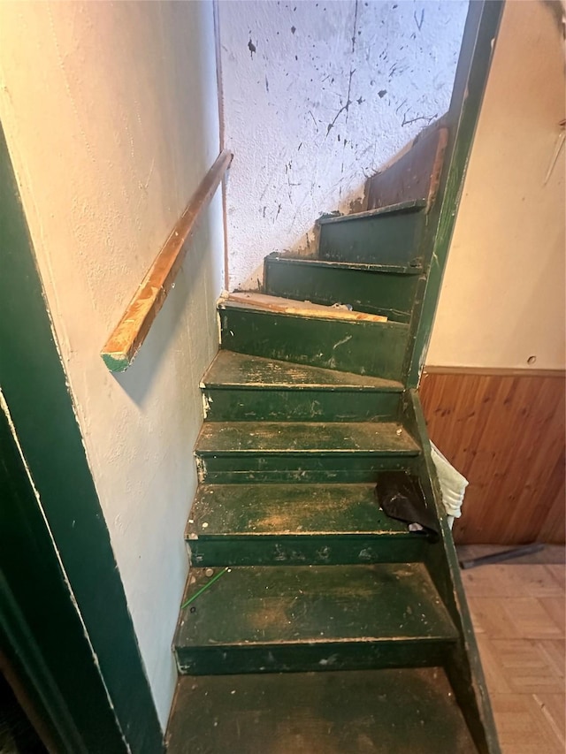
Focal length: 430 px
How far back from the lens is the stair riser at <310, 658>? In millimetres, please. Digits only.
1091
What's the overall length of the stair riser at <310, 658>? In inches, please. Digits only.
26.7
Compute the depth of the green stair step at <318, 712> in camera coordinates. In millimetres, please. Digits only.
1047
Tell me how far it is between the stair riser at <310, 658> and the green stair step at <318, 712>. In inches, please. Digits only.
4.5
